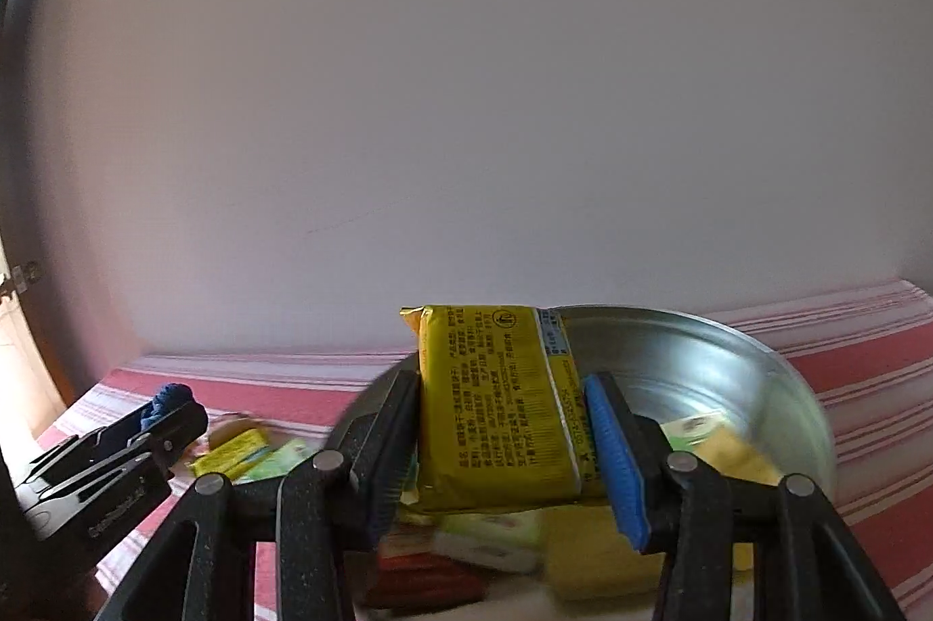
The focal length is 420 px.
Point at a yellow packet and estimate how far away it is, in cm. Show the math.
Position in the image: (497, 408)
Endpoints: (421, 412), (582, 397)
Span in the image = sqrt((582 - 421)**2 + (412 - 397)**2) = 162 px
Physical span ~ 4.3 cm
Depth = focal length * physical span / span in the image = 420 * 4.3 / 162 = 11.1 cm
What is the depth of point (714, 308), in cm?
37.1
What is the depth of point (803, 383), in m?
0.184
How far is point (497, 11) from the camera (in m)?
0.290
